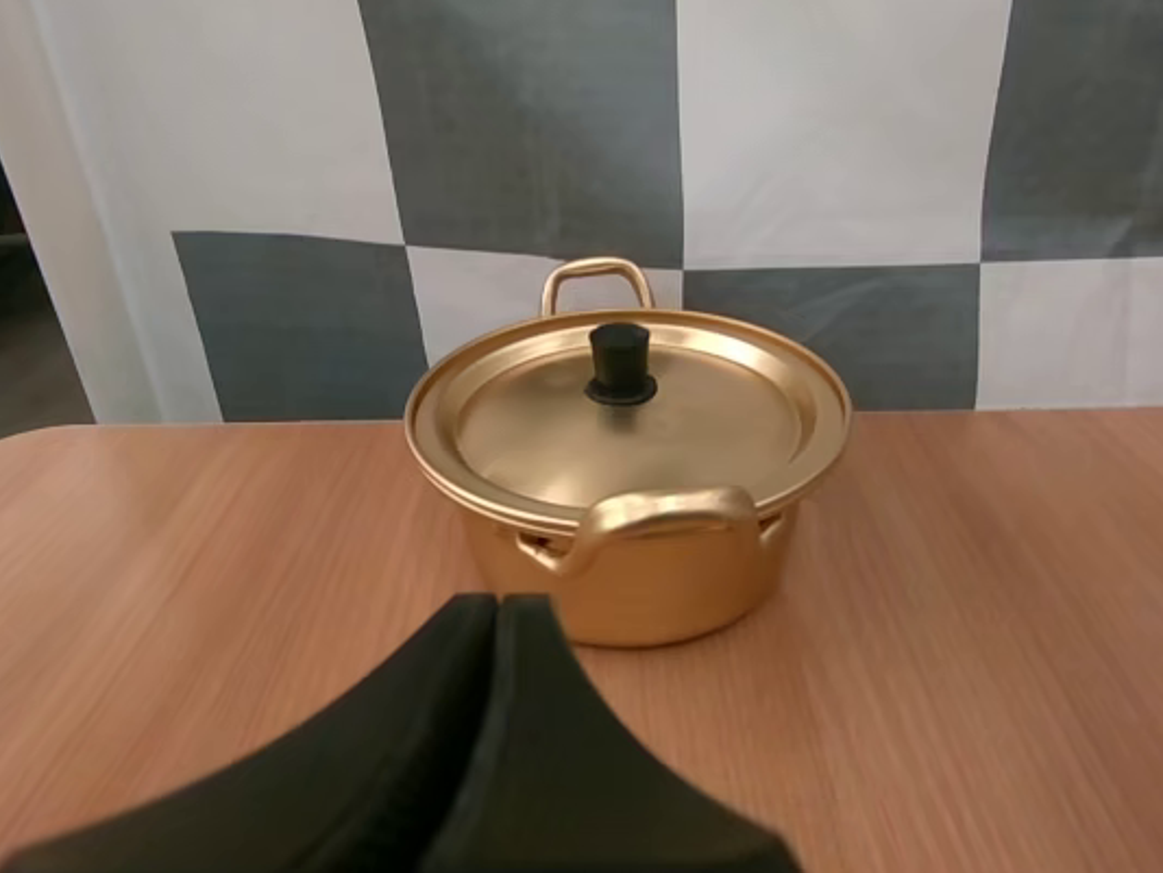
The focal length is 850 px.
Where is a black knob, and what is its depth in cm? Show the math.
Position in the image: (619, 382)
Edges: (621, 323), (621, 403)
Size in the image = 403 - 323 = 80 px
True size ≈ 3.1 cm
Distance = focal length * true size / size in the image = 850 * 3.1 / 80 = 32.9 cm
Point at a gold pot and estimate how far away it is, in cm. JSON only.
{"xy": [630, 458], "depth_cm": 29.8}
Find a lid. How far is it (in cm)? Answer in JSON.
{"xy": [558, 414], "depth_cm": 32.6}
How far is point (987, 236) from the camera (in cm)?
43.6
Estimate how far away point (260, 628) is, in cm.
33.1
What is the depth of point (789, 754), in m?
0.270
